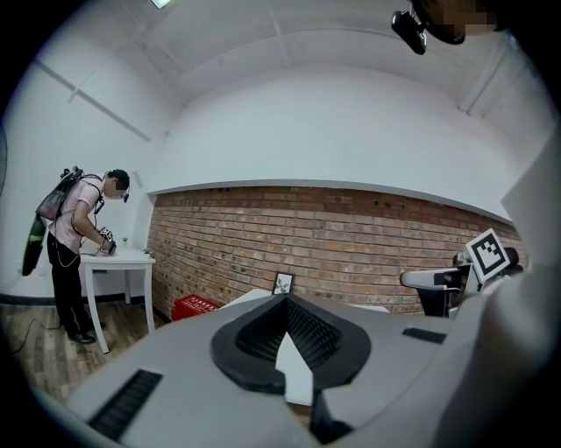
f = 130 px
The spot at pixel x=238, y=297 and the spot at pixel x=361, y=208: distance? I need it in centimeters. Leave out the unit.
99.2

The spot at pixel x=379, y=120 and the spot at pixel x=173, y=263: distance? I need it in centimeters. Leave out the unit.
208.7

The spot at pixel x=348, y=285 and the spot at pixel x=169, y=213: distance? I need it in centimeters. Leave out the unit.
175.1

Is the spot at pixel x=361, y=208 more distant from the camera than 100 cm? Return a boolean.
false

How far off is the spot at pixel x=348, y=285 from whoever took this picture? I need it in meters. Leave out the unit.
0.679

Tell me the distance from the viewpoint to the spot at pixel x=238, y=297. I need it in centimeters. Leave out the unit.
82.1

